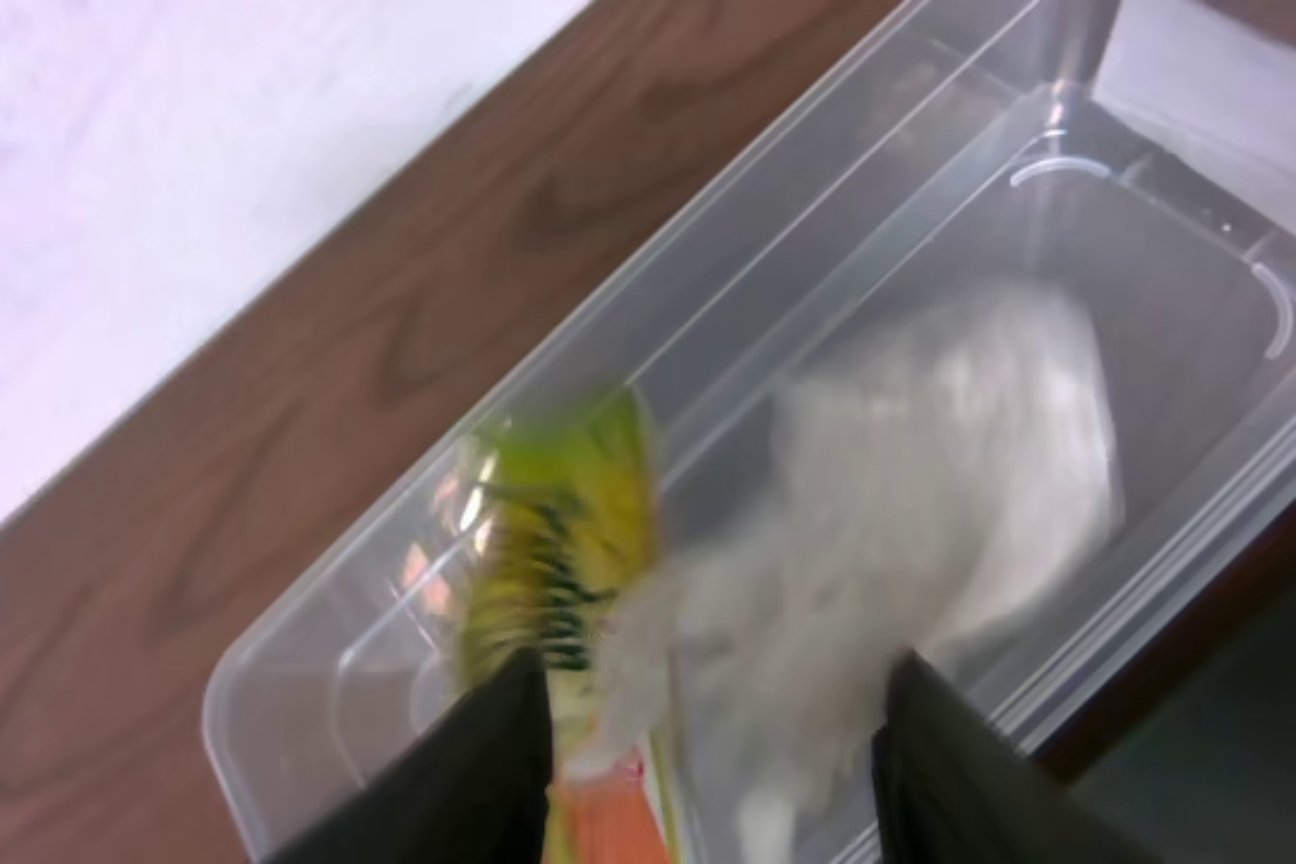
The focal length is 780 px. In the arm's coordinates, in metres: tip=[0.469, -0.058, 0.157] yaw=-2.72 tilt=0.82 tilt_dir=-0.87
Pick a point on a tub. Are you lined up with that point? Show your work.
Tub: at (1230, 361)
Going straight down, the gripper lands at: (833, 716)
Offset right in the image ≈ 0.120 m
Offset up in the image ≈ 0.100 m
Image right, in the arm's axes = (cos(yaw), sin(yaw)) = (cos(-2.72), sin(-2.72)) = (-0.912, -0.409)
Image up, in the arm's axes = (-sin(yaw), cos(yaw)) = (0.409, -0.912)
Move = offset right · image right + offset up · image up = 0.120 · (-0.912, -0.409) + 0.100 · (0.409, -0.912) = (-0.069, -0.140) m
Target = tip + move = (0.469, -0.058) + (-0.069, -0.140) = (0.400, -0.198) m
Length of the move = √((-0.069)² + (-0.140)²) = 0.156 m
Lined up (within 0.02 m)? 0.156 ≥ 0.02, so no
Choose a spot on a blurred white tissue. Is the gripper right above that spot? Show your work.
Blurred white tissue: at (944, 457)
Going straight down, the gripper lands at: (833, 716)
Offset right in the image ≈ 0.035 m
Offset up in the image ≈ 0.066 m
Image right, in the arm's axes = (cos(yaw), sin(yaw)) = (cos(-2.72), sin(-2.72)) = (-0.912, -0.409)
Image up, in the arm's axes = (-sin(yaw), cos(yaw)) = (0.409, -0.912)
Move = offset right · image right + offset up · image up = 0.035 · (-0.912, -0.409) + 0.066 · (0.409, -0.912) = (-0.005, -0.075) m
Target = tip + move = (0.469, -0.058) + (-0.005, -0.075) = (0.464, -0.133) m
Length of the move = √((-0.005)² + (-0.075)²) = 0.075 m
Lined up (within 0.02 m)? 0.075 ≥ 0.02, so no
